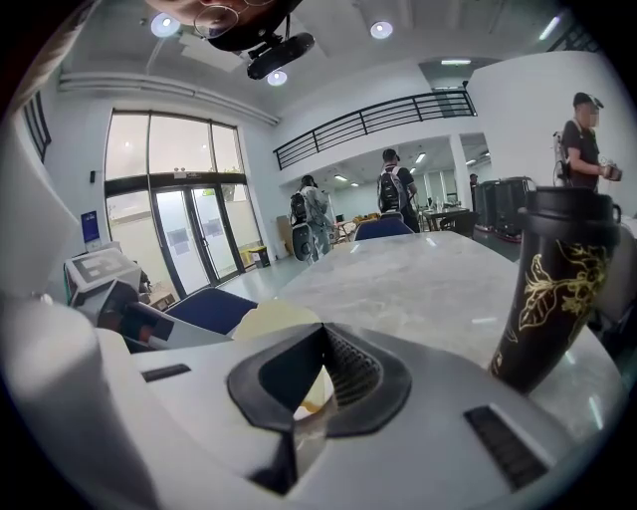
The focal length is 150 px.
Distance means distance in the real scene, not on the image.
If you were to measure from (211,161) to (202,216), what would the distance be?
1.441 m

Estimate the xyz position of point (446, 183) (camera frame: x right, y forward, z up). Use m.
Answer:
(4.857, 4.553, 2.657)

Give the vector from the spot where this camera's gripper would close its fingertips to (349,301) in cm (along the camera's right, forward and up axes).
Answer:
(7.2, 21.9, -5.7)

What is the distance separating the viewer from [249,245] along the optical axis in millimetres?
3893

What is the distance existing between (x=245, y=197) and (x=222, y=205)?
2.479 ft

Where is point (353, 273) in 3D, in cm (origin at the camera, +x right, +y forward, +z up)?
(10.3, 46.6, -6.7)

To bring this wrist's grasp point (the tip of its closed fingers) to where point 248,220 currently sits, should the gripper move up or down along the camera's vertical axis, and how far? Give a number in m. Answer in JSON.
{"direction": "up", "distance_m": 0.932}

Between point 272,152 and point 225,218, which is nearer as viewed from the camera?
point 225,218

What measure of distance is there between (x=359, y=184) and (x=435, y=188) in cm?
309.9

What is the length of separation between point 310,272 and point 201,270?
137.17 inches

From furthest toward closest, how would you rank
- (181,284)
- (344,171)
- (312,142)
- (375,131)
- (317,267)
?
(344,171)
(312,142)
(375,131)
(181,284)
(317,267)

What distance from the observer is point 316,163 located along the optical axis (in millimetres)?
3932

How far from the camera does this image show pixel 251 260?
3.917m

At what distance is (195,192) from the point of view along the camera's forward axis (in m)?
2.711

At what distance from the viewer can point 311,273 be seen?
0.546 metres

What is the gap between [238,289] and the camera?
9.010 feet

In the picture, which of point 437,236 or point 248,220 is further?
point 248,220

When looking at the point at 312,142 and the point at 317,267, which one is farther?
the point at 312,142

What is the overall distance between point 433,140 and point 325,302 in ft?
15.278

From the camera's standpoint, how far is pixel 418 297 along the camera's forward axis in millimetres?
271

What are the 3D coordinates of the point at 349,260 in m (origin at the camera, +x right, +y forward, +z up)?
(0.115, 0.592, -0.033)

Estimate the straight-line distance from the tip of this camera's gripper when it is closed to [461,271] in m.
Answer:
0.407

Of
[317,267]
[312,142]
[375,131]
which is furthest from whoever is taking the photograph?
[312,142]

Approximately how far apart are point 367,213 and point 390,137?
3.223 m

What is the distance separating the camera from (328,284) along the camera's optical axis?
1.421 feet

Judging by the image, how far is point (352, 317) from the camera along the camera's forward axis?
0.271m

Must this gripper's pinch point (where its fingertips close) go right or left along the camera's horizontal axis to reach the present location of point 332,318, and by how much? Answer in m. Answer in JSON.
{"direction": "right", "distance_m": 0.030}
